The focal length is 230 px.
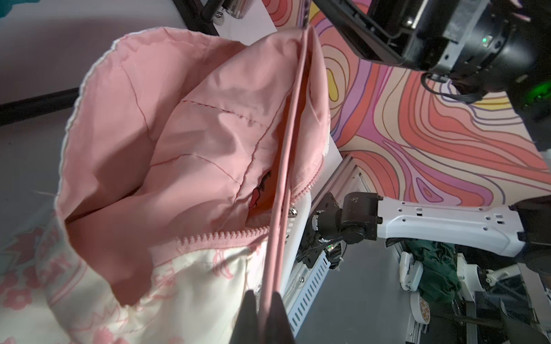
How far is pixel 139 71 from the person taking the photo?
187 millimetres

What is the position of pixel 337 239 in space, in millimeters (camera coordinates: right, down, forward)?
(133, 138, 517)

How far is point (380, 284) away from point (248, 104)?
2.317ft

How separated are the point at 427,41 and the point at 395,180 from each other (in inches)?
24.61

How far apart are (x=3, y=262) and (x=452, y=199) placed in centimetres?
86.5

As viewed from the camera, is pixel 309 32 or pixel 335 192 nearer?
pixel 309 32

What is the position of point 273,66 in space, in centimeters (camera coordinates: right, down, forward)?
(-0.2, -7.9, 18.6)

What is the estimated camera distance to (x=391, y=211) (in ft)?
1.457

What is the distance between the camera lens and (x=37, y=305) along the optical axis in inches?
4.99

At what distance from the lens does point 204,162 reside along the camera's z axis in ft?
0.540

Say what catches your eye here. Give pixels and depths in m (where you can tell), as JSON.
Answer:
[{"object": "pink hanger", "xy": [287, 150]}, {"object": "pink jacket", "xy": [197, 114], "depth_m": 0.183}]

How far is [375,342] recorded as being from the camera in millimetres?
605

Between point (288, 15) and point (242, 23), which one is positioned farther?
point (288, 15)

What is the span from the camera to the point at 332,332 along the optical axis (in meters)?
0.507

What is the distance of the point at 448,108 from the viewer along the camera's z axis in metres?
0.595

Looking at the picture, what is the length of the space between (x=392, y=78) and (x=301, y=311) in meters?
0.570

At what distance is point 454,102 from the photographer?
0.583 metres

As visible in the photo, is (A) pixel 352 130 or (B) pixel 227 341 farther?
(A) pixel 352 130
